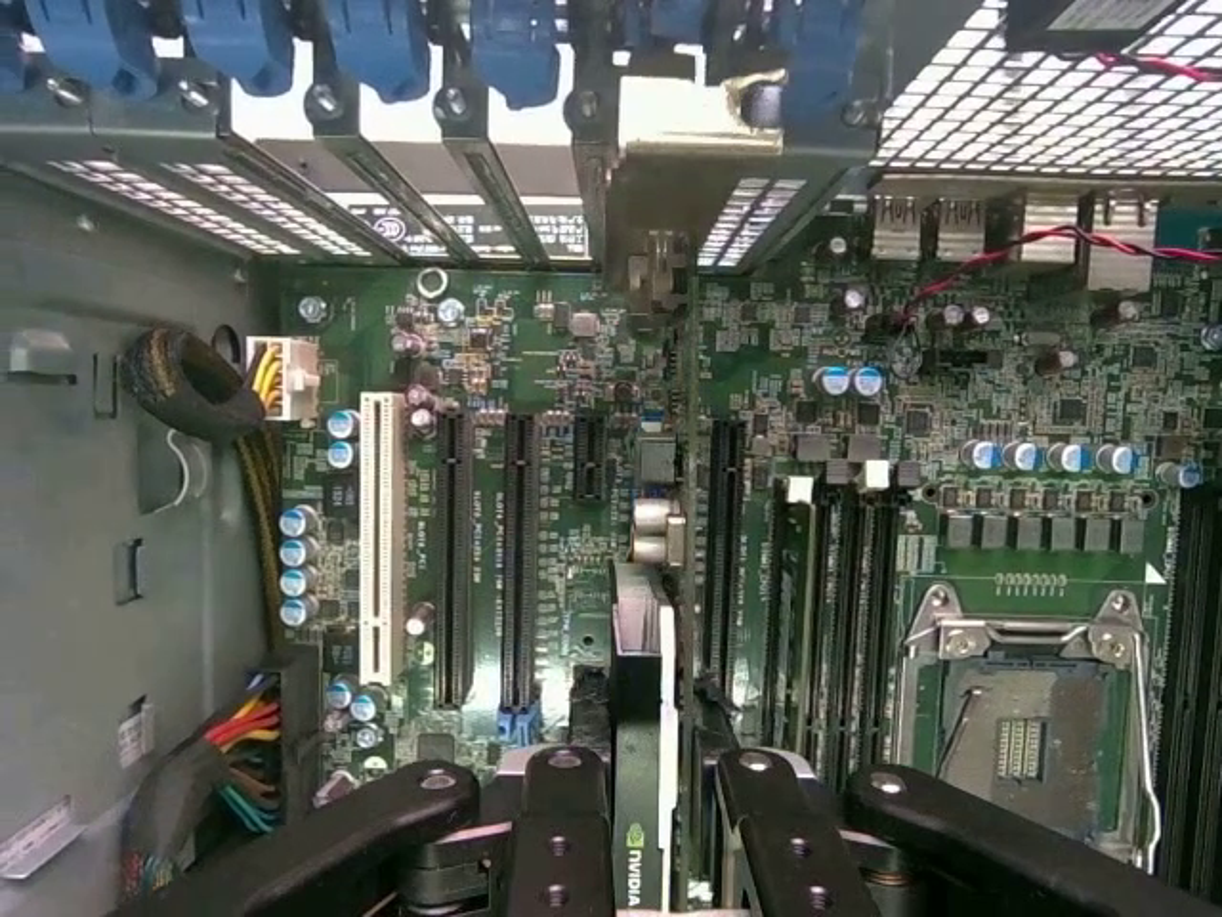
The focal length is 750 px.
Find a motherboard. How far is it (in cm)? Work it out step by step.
Position in the image: (898, 511)
Endpoints: (283, 488), (1176, 557)
Apparent size = sqrt((1176 - 283)**2 + (557 - 488)**2) = 896 px
Physical size ~ 27.4 cm
Depth = focal length * physical size / apparent size = 750 * 27.4 / 896 = 22.9 cm
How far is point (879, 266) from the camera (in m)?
0.220
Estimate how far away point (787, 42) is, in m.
0.102
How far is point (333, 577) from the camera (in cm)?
23.0
